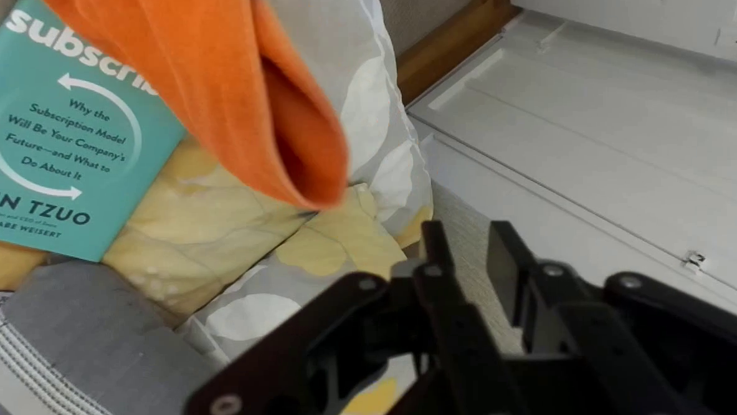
(1) Given pixel [475, 343] and pixel [640, 187], return the one closer to the camera.
Solution: Pixel [475, 343]
(2) What's the range from the camera to pixel [504, 109]? Round it.
Solution: 148 cm
(3) Need to know if pixel [691, 159] is further from the camera than pixel [369, 397]. Answer yes or no.
Solution: Yes
(4) What's the z-distance of pixel [561, 154] from the camera? Round it.
Solution: 129 cm
(5) Straight-line distance, pixel [670, 139] to pixel [561, 154]? Round it.
Solution: 28 cm
(6) what is distance of pixel [670, 139] to the camera
Round it.
Solution: 120 cm
(7) Can you measure pixel [691, 159] to pixel [369, 397]? Round it.
Solution: 106 cm
